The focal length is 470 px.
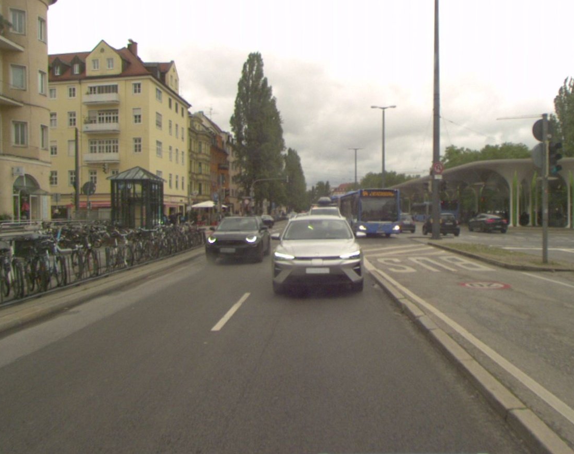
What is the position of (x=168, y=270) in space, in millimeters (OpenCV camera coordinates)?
(-3382, 1255, 14122)

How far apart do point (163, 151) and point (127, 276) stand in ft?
167

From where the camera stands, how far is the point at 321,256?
865 cm

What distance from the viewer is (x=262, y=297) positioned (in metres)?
9.71

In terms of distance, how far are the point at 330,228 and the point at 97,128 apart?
5361 centimetres

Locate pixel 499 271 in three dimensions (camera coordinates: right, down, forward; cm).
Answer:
(533, 110, 1136)

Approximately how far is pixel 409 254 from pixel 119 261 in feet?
31.1

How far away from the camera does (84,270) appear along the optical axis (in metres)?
10.9

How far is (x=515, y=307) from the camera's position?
7.12 m

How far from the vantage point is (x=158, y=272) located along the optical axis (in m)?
13.5

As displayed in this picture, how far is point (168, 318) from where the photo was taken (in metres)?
8.06

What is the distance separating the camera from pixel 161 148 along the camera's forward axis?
60537 mm

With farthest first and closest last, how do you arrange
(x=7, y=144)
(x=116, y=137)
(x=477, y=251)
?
(x=116, y=137) > (x=7, y=144) > (x=477, y=251)

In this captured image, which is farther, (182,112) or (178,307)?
(182,112)

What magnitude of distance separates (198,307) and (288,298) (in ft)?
5.52

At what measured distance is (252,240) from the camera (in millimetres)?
15037

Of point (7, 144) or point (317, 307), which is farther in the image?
point (7, 144)

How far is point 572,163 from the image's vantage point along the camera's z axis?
1719 inches

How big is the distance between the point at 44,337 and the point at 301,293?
4.79m

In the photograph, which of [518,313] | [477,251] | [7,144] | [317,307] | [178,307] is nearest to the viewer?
[518,313]

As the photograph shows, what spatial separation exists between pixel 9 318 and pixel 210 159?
7280 cm

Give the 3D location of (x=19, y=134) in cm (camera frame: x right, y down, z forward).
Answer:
(-1789, -627, 3353)

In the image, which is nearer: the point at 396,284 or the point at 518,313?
the point at 518,313
